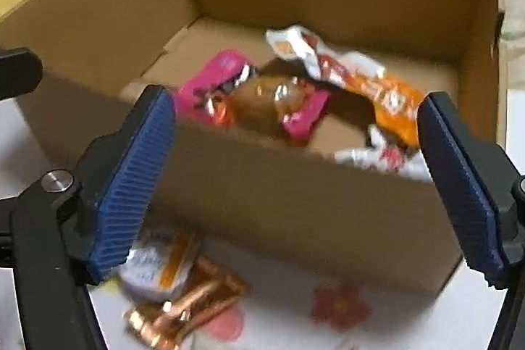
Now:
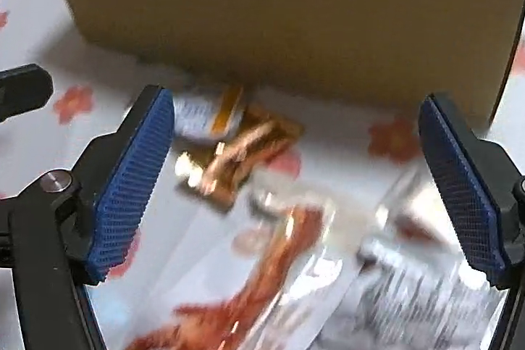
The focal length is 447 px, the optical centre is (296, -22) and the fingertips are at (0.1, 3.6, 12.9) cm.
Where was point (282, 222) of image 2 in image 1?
out of view
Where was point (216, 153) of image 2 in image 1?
[161, 310]
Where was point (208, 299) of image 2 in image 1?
out of view
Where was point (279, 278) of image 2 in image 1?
out of view
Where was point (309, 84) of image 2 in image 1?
[259, 240]
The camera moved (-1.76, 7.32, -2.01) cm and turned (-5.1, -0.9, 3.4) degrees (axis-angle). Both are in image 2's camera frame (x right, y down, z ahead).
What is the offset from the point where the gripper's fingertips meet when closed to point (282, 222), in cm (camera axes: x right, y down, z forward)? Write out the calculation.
Match in image 1: out of view, so can't triangulate
Depth by eye ~ 18.4 cm
Right of the camera ~ -0.7 cm
Down from the camera ~ 11.3 cm
Offset = (right, down, depth) - fingertips = (-0.7, 11.3, 18.4) - (0.1, 3.6, 12.9) = (-0.8, 7.7, 5.5) cm
Would closing now pinch that exact spot? no
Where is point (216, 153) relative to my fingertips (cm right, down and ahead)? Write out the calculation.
Match in image 1: (161, 310)
Lens distortion: too large to triangulate
Depth by eye ~ 21.9 cm
Right of the camera ~ -4.2 cm
Down from the camera ~ 9.2 cm
Offset = (right, down, depth) - fingertips = (-4.2, 9.2, 21.9) - (0.1, 3.6, 12.9) = (-4.3, 5.6, 9.0) cm
Would closing now pinch that exact spot? no
